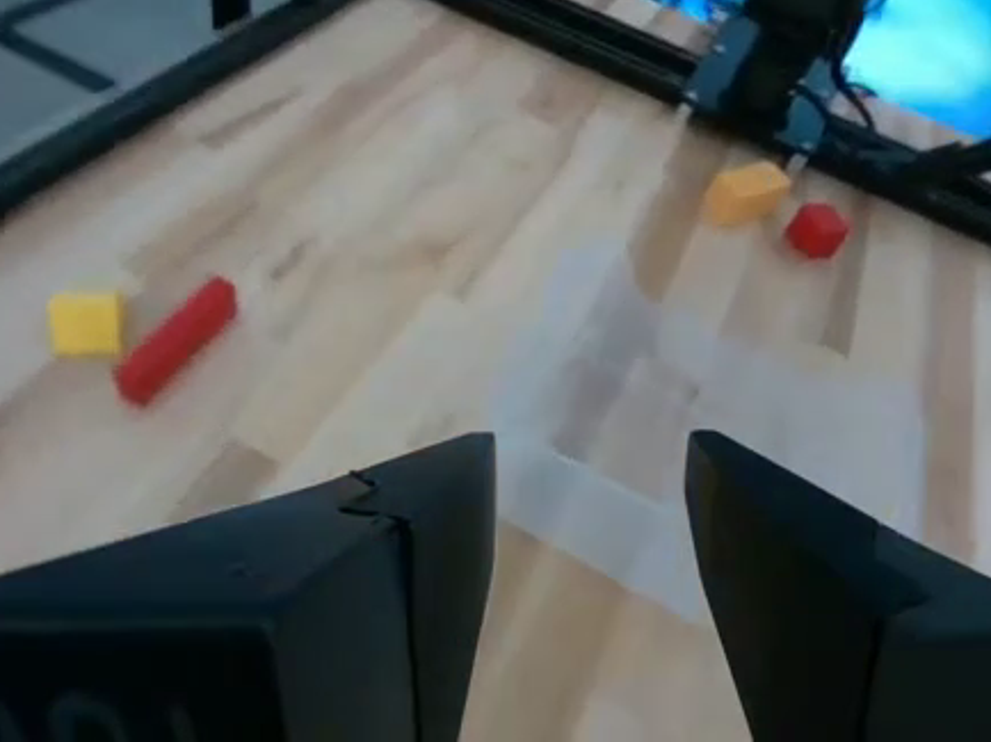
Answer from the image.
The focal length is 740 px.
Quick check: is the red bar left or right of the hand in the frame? left
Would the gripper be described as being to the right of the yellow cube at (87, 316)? yes
